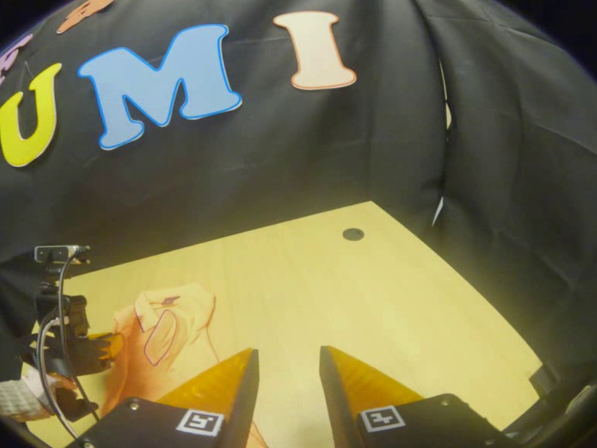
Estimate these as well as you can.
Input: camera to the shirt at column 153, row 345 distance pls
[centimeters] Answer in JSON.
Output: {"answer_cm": 32.1}
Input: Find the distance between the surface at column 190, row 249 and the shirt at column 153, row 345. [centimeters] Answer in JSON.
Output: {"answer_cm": 35.0}
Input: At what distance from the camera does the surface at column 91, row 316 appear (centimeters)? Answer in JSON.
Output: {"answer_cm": 39.7}
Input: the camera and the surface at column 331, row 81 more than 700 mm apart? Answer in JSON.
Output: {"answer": false}
